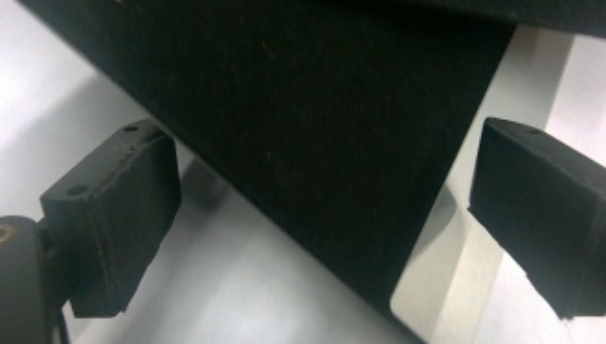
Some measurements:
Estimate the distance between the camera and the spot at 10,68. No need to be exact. 11 cm
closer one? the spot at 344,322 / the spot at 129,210 the spot at 129,210
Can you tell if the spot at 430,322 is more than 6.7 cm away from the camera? yes
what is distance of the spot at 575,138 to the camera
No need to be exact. 15 cm
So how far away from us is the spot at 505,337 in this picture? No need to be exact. 11 cm
